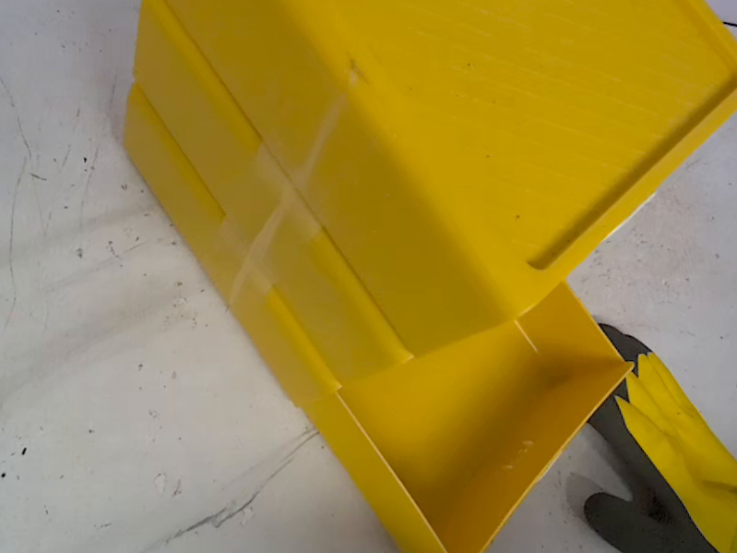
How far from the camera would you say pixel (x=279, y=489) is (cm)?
about 38.3 centimeters
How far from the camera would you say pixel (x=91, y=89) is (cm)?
about 40.7 centimeters
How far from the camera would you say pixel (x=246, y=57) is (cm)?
about 24.5 centimeters
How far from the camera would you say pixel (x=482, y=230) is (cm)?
about 21.7 centimeters
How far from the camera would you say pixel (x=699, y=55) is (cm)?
about 30.1 centimeters
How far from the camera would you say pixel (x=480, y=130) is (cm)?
about 23.4 centimeters
